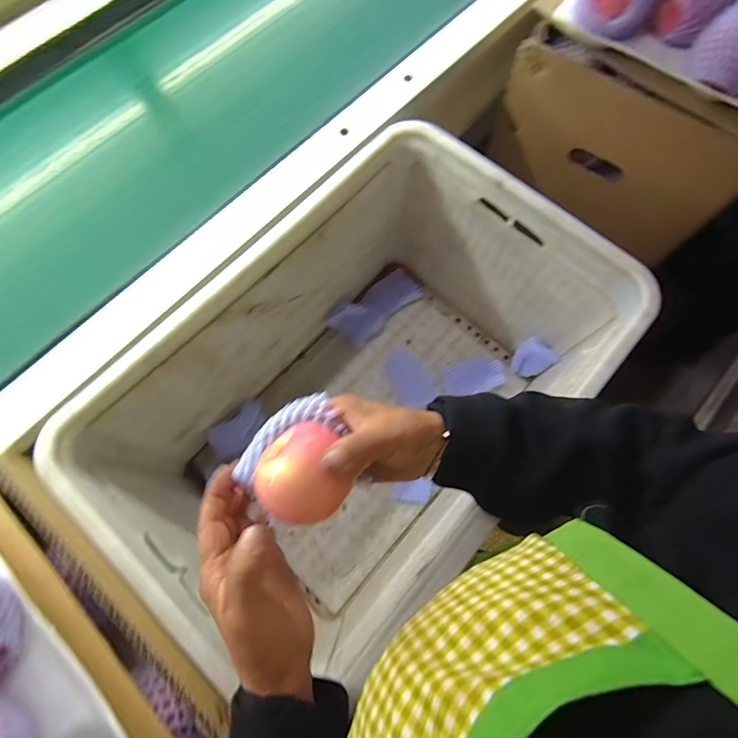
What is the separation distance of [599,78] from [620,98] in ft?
0.11

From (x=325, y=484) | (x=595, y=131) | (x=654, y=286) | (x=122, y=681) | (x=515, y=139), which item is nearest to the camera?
(x=325, y=484)

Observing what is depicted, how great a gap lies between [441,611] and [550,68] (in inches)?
22.69

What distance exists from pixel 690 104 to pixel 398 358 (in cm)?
46.2

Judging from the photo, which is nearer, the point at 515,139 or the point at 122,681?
the point at 122,681

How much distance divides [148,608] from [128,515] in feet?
0.31

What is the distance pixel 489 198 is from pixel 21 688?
1.915ft

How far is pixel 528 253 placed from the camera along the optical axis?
506mm

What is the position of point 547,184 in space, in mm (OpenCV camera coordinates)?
(258, -267, 610)

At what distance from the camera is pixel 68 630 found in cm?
29.2

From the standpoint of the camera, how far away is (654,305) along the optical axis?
0.41 meters

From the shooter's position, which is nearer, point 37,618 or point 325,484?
point 325,484

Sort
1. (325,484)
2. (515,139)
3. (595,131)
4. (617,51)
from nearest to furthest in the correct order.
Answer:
(325,484) → (617,51) → (595,131) → (515,139)

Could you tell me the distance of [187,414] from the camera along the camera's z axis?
517mm

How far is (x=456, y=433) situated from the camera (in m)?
0.31

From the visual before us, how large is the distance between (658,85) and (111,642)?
2.383 feet

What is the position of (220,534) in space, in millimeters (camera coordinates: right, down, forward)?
(-100, 112, 284)

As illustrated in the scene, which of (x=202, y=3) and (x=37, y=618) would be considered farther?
(x=202, y=3)

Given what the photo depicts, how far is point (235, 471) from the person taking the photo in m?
0.30

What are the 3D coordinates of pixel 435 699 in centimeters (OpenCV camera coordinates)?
(2.9, 14.4, 18.3)

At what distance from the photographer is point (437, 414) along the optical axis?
0.32 m

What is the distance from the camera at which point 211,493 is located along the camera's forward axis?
29.1 centimetres

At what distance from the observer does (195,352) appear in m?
0.46
